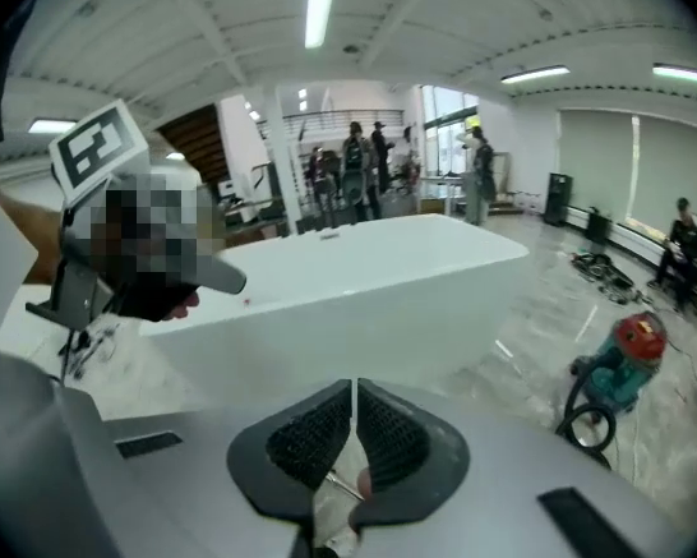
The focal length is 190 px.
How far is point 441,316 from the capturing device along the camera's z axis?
2.059ft

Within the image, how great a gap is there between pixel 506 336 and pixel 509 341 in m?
0.043

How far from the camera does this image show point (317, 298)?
511mm

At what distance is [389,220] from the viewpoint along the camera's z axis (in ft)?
3.859

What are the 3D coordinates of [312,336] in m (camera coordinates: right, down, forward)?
(-0.110, 0.173, 0.563)

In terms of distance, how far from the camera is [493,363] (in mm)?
826

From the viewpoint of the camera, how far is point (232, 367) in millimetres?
567

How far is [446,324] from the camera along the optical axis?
0.658 metres

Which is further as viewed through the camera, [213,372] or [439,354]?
[439,354]

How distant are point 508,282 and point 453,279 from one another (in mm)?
319

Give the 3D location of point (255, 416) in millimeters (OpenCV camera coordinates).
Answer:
(-433, 636, 728)

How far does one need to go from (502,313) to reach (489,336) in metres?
0.139

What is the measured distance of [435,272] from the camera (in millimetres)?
553

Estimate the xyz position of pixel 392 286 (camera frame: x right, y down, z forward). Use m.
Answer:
(0.123, 0.021, 0.529)

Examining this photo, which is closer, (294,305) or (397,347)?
(294,305)

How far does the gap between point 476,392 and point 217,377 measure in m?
1.100

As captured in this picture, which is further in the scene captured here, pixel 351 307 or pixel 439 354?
pixel 439 354

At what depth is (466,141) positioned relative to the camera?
2.348m

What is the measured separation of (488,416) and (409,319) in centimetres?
60.6

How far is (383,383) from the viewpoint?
29.66 inches

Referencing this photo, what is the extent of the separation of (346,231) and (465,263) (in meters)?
0.729
